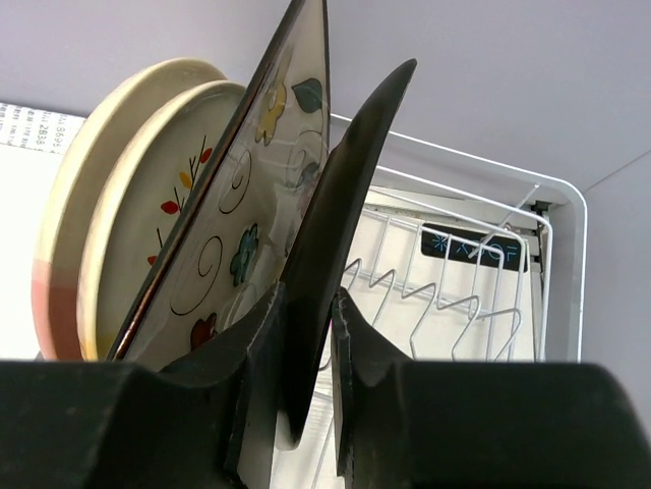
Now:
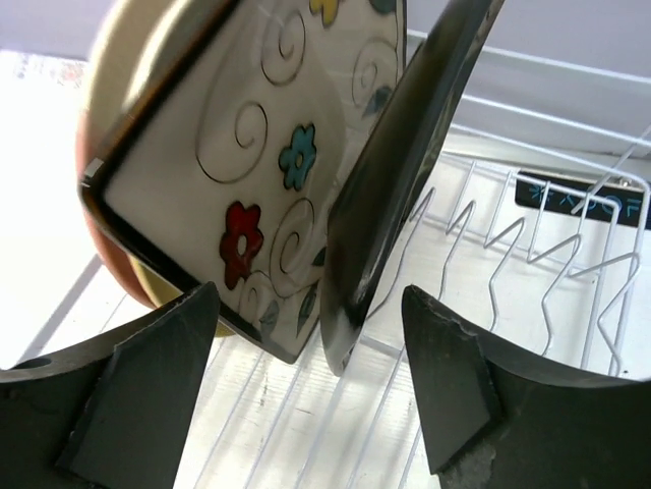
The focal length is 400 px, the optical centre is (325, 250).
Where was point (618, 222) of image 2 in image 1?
[503, 268]
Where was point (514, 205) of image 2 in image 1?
[422, 255]
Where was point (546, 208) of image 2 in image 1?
[449, 259]
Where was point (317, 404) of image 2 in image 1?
hidden
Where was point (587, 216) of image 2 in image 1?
[481, 264]
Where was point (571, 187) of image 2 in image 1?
[466, 238]
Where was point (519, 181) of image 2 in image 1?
[424, 233]
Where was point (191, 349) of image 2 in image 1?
on the gripper
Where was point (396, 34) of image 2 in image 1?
[321, 122]
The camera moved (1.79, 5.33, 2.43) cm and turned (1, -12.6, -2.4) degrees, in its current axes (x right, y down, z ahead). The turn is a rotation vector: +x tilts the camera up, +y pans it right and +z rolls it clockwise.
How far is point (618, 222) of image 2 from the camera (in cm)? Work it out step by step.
Match in image 1: (503, 268)
Lens distortion: small
Without the rotation = (503, 268) rotated by (-1, 12.6, 2.4) degrees = (621, 288)
Disparity in y = 288 - 222 = 66 px
Pixels from centre = 288 - 250 = 38 px
Depth = (focal length * move down - pixels from centre * move ahead) / disparity = (400 * 5.33 - 38 * 2.43) / 66 = (2132 - 92.34) / 66 = 2039.66 / 66 = 30.9 cm
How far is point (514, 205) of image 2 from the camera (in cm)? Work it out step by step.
Match in image 1: (422, 255)
Lens distortion: small
Without the rotation = (422, 255) rotated by (-1, 12.6, 2.4) degrees = (522, 269)
Disparity in y = 269 - 205 = 64 px
Pixels from centre = 269 - 250 = 19 px
Depth = (focal length * move down - pixels from centre * move ahead) / disparity = (400 * 5.33 - 19 * 2.43) / 64 = (2132 - 46.17) / 64 = 2085.83 / 64 = 32.6 cm
